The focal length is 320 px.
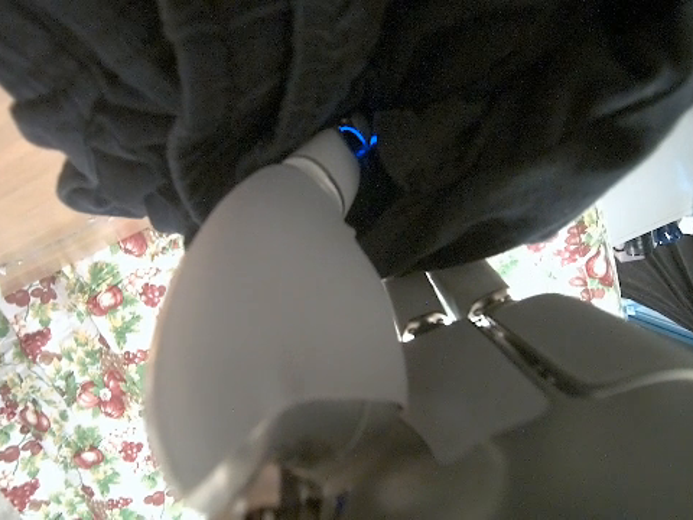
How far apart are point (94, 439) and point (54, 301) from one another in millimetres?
354

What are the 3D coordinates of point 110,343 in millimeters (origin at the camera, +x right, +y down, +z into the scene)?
(-591, 190, 720)

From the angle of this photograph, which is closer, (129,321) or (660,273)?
(129,321)

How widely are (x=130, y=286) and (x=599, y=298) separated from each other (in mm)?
1109

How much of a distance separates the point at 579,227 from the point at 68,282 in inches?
46.88

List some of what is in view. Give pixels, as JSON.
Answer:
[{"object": "dark cloth", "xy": [420, 101]}]

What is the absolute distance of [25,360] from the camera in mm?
713

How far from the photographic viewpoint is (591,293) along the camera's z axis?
810 mm

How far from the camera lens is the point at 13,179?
0.209 meters

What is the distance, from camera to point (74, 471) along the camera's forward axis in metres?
0.756

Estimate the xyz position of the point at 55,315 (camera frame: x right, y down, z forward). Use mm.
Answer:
(-740, 129, 717)

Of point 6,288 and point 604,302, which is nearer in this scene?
point 6,288

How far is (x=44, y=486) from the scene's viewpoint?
74.6 cm

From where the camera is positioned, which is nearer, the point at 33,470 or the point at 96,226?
the point at 96,226

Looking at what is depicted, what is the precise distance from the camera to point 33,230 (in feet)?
1.106

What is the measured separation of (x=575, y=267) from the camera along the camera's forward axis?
796mm

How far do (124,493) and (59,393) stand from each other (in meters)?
0.307

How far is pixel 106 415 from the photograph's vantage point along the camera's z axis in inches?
29.74
